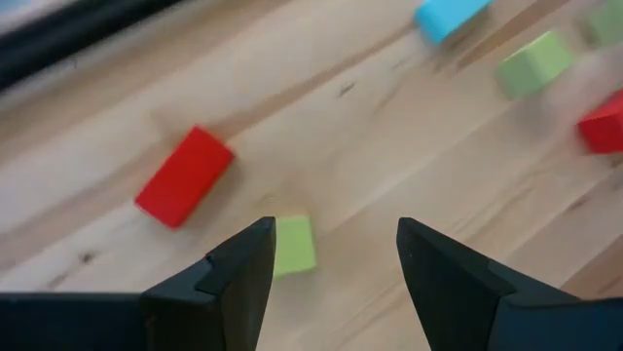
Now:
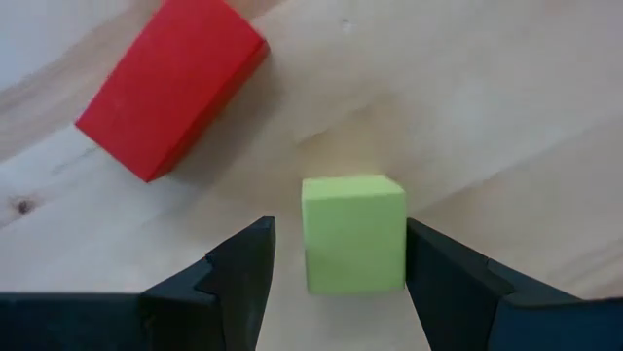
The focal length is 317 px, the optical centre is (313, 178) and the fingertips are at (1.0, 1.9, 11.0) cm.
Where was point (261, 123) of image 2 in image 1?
[233, 195]
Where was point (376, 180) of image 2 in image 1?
[300, 216]
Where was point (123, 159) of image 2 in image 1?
[161, 217]
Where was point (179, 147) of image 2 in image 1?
[189, 209]
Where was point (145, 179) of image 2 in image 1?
[172, 227]
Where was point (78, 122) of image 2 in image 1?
[136, 199]
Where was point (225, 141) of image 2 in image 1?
[212, 207]
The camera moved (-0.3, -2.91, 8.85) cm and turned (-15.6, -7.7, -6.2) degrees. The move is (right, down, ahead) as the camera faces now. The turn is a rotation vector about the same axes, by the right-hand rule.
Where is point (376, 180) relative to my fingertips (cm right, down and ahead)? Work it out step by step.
Same point in image 1: (300, 216)
Lens distortion: small
Corrected for the turn = (300, 216) rotated by (15.6, 7.7, 6.2) degrees = (344, 130)
Disparity in y = 130 − 180 = -50 px
Pixels from centre = 130 − 178 = -48 px
Depth = (focal length × move down − pixels from centre × move ahead) ÷ disparity = (317 × (-2.91) − (-48) × 8.85) ÷ (-50) = (-922.47 − (-424.8)) ÷ (-50) = -497.67 ÷ (-50) = 10.0 cm
Right of the camera = (x − centre x) × depth ÷ focal length = (376 − 313) × 10.0 ÷ 317 = 2.0 cm
Down from the camera = (y − centre y) × depth ÷ focal length = (180 − 178) × 10.0 ÷ 317 = 0.1 cm
From the fingertips = (right, down, depth) − fingertips = (2.0, 0.1, 10.0) − (1.0, 1.9, 11.0) = (1.0, -1.8, -1.0) cm
Is that point where the fingertips would close? no
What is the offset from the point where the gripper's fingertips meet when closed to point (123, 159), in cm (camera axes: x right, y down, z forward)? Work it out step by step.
Same point in image 1: (161, 217)
Lens distortion: small
Corrected for the turn = (161, 217) rotated by (15.6, 7.7, 6.2) degrees = (211, 117)
Disparity in x = 211 − 123 = 88 px
Pixels from centre = 211 − 313 = -102 px
Depth = (focal length × move right − pixels from centre × move ahead) ÷ disparity = (317 × (-0.3) − (-102) × 8.85) ÷ 88 = (-95.1 − (-902.7)) ÷ 88 = 807.6 ÷ 88 = 9.2 cm
Right of the camera = (x − centre x) × depth ÷ focal length = (123 − 313) × 9.2 ÷ 317 = -5.5 cm
Down from the camera = (y − centre y) × depth ÷ focal length = (159 − 178) × 9.2 ÷ 317 = -0.6 cm
From the fingertips = (right, down, depth) − fingertips = (-5.5, -0.6, 9.2) − (1.0, 1.9, 11.0) = (-6.5, -2.5, -1.8) cm
Is that point where the fingertips would close? no
